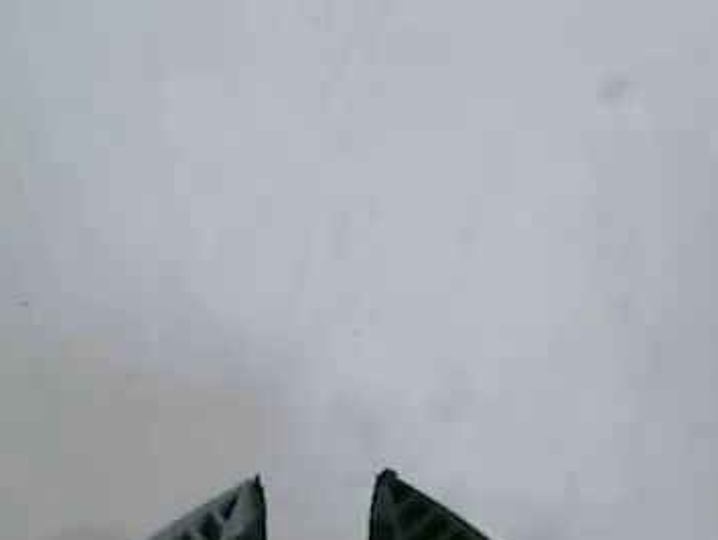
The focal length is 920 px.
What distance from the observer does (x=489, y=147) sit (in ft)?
0.520

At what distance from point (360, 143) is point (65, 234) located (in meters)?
0.051

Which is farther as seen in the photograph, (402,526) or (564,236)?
(564,236)

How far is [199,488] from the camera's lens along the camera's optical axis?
141mm

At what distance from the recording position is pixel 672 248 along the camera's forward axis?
0.516 feet

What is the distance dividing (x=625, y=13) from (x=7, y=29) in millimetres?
107

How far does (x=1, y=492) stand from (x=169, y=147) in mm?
62

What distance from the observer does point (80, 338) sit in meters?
0.145

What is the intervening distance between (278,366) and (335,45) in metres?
0.056

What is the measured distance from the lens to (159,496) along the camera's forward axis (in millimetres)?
140

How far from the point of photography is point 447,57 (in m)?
0.162

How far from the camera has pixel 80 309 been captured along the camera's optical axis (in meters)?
0.146

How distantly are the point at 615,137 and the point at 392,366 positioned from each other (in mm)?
55

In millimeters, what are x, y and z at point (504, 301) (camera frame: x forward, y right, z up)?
(152, 24, -5)

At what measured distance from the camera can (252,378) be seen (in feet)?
0.477

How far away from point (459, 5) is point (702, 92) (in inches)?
1.75

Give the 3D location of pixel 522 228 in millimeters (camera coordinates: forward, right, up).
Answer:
(156, 27, 7)

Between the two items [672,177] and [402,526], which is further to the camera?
[672,177]

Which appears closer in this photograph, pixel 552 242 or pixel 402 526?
pixel 402 526

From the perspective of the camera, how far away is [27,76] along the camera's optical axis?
154 mm

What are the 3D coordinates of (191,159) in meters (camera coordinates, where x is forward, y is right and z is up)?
(0.153, -0.028, 0.018)
